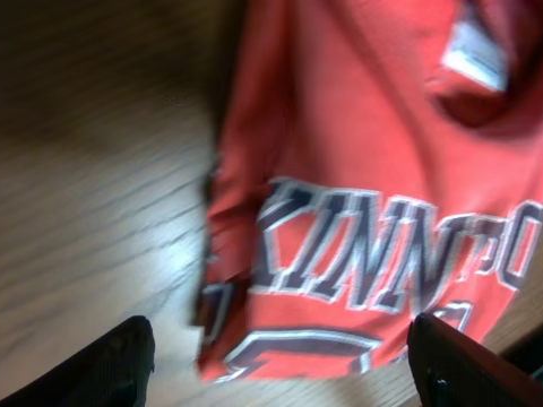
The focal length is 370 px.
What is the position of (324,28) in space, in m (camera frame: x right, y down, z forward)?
(0.018, -0.061, 0.127)

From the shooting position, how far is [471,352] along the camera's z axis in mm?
70

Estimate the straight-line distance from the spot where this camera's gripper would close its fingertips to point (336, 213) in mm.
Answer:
55

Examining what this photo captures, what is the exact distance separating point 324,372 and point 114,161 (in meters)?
0.124

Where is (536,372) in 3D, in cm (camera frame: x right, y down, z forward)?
(19.1, 12.2, 25.6)

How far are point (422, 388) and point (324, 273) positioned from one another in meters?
0.056

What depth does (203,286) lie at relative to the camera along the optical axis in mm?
184

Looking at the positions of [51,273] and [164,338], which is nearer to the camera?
[51,273]

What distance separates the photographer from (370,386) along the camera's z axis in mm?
239

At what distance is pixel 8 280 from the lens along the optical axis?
15.6cm

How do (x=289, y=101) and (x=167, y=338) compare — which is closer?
(x=289, y=101)

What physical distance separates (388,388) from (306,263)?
0.162m

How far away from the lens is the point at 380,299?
0.479 ft

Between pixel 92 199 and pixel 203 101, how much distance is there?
0.207 ft

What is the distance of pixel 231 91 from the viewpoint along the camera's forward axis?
0.530ft

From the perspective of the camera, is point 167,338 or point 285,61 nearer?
point 285,61

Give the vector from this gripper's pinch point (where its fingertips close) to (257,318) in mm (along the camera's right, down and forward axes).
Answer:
(-7, 10, 44)

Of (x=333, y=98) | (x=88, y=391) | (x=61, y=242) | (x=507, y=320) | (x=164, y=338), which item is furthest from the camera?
(x=507, y=320)

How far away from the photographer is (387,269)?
0.144 meters

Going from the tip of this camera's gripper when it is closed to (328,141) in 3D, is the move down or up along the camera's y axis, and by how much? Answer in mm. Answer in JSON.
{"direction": "up", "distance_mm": 56}

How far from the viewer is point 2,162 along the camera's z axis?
5.67 inches

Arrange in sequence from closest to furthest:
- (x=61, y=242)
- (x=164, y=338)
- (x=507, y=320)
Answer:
(x=61, y=242)
(x=164, y=338)
(x=507, y=320)

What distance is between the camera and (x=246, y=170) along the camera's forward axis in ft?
0.509

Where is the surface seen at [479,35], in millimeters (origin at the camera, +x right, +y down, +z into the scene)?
(85, -69, 146)

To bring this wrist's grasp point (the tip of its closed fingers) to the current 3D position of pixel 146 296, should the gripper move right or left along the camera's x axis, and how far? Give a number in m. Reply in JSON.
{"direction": "left", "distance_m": 0.061}

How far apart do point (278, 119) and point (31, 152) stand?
9.8 centimetres

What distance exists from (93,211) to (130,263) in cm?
2.9
